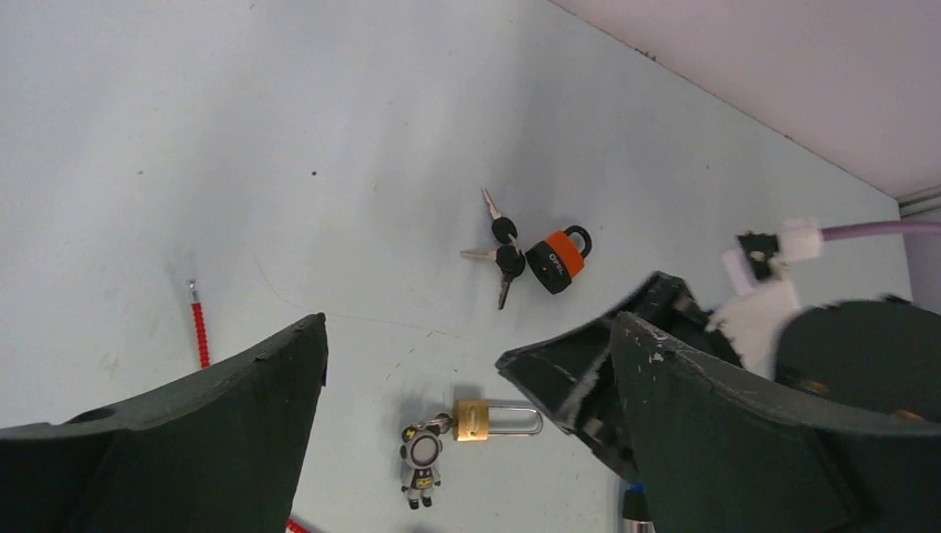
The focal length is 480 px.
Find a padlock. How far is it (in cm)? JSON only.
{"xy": [554, 258], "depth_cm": 41.6}
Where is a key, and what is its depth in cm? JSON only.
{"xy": [501, 227], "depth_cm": 42.2}
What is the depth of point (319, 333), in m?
0.140
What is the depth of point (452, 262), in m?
0.403
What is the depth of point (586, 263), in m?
0.462
